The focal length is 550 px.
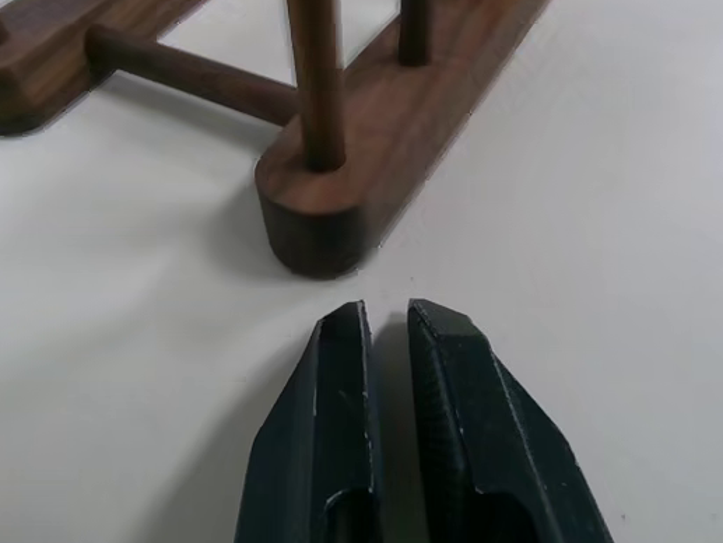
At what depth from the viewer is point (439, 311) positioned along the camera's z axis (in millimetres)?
96

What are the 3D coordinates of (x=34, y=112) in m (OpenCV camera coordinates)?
(-0.083, -0.040, 0.135)

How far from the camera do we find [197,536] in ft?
0.265

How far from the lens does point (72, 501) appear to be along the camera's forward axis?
0.083 metres

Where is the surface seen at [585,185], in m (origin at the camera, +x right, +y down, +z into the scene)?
(0.049, -0.019, 0.122)

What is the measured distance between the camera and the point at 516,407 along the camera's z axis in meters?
0.071

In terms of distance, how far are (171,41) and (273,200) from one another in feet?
0.318

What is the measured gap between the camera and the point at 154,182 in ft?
0.401

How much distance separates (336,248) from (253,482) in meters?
0.049

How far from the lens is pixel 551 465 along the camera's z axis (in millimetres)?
64

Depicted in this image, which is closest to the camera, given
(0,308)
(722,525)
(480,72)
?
(722,525)

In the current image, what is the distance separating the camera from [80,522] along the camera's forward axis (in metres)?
0.081

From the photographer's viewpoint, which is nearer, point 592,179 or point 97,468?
point 97,468

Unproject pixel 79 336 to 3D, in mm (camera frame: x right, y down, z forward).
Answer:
(-52, 12, 100)

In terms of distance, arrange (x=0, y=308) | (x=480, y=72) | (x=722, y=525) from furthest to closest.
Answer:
1. (x=480, y=72)
2. (x=0, y=308)
3. (x=722, y=525)

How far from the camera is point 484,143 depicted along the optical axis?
131mm

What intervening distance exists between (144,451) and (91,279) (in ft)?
0.127

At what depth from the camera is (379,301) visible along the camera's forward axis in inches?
4.15

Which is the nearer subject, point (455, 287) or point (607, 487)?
point (607, 487)

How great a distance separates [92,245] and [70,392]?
0.108 feet

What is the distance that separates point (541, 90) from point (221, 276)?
0.094 meters

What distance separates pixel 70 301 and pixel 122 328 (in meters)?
0.013
